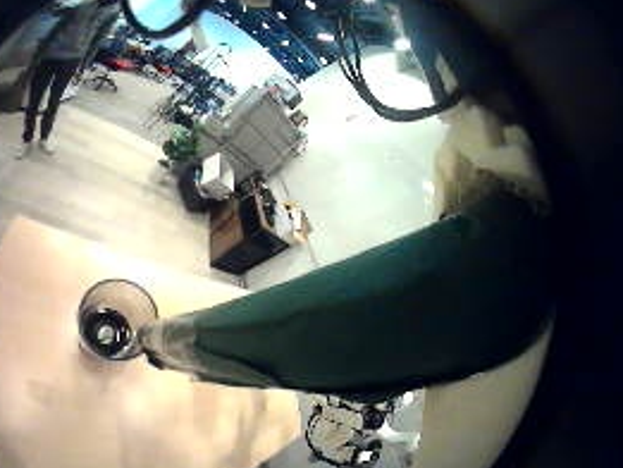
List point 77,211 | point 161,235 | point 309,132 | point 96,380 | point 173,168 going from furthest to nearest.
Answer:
point 309,132 > point 173,168 > point 161,235 > point 77,211 > point 96,380

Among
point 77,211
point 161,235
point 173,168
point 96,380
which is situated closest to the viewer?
point 96,380

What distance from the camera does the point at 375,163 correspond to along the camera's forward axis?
1.71 metres

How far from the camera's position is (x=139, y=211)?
3.428ft

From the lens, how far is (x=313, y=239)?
5.420 ft

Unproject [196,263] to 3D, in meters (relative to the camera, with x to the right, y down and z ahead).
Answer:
(-1.029, 0.251, 1.384)

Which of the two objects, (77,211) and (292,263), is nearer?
(77,211)

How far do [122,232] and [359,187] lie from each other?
78.39 inches

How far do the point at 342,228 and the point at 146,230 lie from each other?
64.65 inches

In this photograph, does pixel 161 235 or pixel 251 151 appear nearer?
pixel 161 235

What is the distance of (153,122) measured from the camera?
1.78 metres

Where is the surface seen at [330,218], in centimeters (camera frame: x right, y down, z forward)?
(17.1, -13.8, 167.5)

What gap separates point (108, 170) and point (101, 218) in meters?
0.59

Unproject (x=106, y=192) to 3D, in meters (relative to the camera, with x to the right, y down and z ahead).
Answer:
(-1.541, -0.462, 0.795)

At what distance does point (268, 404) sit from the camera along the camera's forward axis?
19.93 inches

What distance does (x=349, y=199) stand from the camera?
1670mm

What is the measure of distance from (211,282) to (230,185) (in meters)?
1.49

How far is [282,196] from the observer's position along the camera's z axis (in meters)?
2.08

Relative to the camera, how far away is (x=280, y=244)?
5.457 feet

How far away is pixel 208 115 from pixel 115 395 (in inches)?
86.48

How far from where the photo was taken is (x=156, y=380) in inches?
8.70

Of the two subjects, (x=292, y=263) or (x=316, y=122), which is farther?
(x=316, y=122)

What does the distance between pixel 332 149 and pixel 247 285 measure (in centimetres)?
177.9
